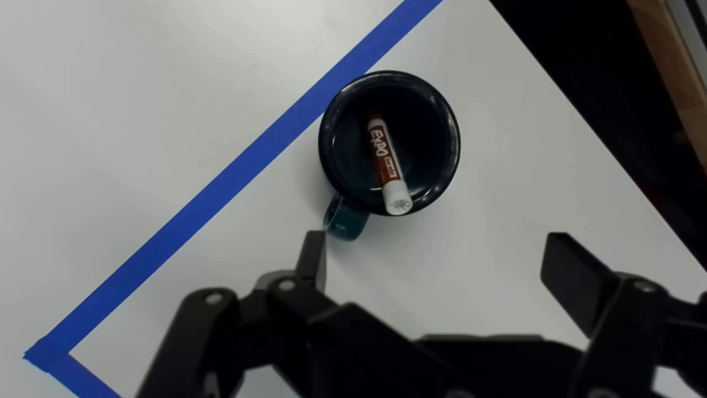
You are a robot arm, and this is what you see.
Compare the depth of point x=621, y=220 and point x=135, y=177; which is closer to the camera? Answer in a sentence. Answer: Of point x=621, y=220 and point x=135, y=177, the camera is closer to point x=135, y=177.
Give the depth of point x=147, y=213 relative to the camera. I need it in inches. Answer in a sentence. Answer: From where the picture was taken, point x=147, y=213 is about 14.3in away.
What's the range from the camera to point x=442, y=229 in inches? Answer in a sentence. Answer: The distance between the lens and point x=442, y=229 is 15.7in.
Camera-to-point x=380, y=264 range in inches? Answer in a sentence. Answer: As far as I can tell, point x=380, y=264 is 15.5in from the camera.
Point x=216, y=130 — depth in inches? Answer in a sentence. Answer: The distance from the camera to point x=216, y=130 is 14.4in.
does point x=94, y=126 exceed 8.3in in distance from the camera Answer: yep
Length of the straight line joining point x=135, y=177 and point x=147, y=213 in inches? Answer in a sentence. Answer: In the real scene, point x=135, y=177 and point x=147, y=213 are separated by 1.3in, point to point.
